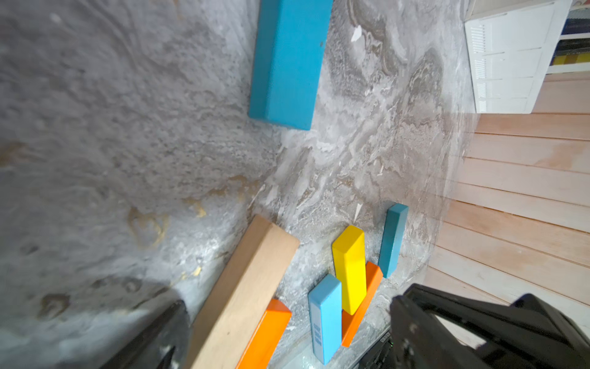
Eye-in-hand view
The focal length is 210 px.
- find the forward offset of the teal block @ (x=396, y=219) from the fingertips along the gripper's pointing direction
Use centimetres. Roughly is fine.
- Approx. 14 centimetres.
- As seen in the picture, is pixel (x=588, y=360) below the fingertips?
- Yes.
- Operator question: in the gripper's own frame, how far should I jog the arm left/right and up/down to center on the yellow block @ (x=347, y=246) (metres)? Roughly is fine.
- Right: 0.05 metres / down: 0.03 metres.
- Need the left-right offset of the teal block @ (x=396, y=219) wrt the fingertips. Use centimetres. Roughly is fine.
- Right: 13 centimetres.
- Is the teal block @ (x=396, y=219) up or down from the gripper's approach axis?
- Down.
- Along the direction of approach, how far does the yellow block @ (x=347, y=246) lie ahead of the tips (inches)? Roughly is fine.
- Approx. 3 inches.
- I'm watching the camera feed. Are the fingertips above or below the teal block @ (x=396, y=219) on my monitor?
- Below.
